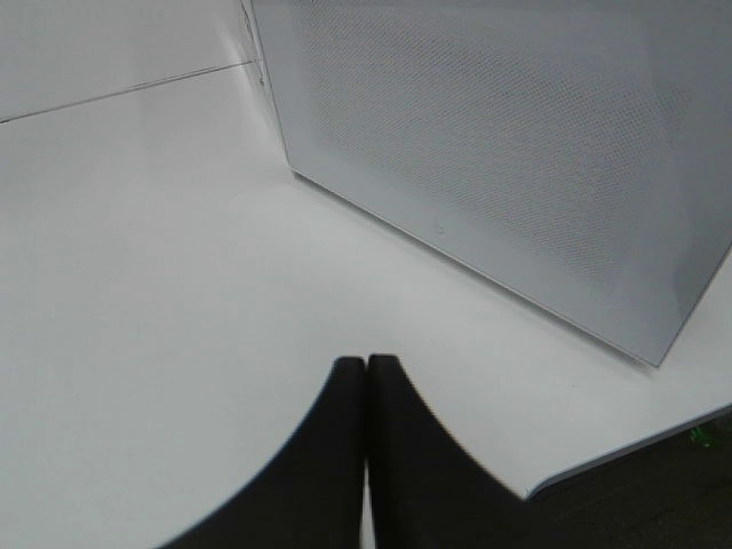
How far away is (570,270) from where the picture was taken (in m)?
0.361

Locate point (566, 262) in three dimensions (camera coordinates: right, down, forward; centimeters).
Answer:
(12.8, 0.8, 35.8)

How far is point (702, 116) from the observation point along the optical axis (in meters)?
0.243

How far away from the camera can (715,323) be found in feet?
1.328

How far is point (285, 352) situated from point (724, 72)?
0.314 m

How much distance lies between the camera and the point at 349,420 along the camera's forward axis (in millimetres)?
89

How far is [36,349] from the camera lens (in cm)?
43.8

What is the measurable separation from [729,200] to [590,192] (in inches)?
2.63

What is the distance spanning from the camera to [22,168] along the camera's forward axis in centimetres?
59.0

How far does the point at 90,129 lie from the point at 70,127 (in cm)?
2.7

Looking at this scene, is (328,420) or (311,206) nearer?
(328,420)

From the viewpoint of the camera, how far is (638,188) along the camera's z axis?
0.943 ft

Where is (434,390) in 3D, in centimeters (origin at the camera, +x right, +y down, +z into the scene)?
(4.8, 9.7, 38.8)

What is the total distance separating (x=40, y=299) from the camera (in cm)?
47.2

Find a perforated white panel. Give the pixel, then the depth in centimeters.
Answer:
[515, 149], 32.8 centimeters

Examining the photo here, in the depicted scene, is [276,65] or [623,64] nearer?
[623,64]

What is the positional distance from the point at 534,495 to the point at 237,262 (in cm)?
28.7
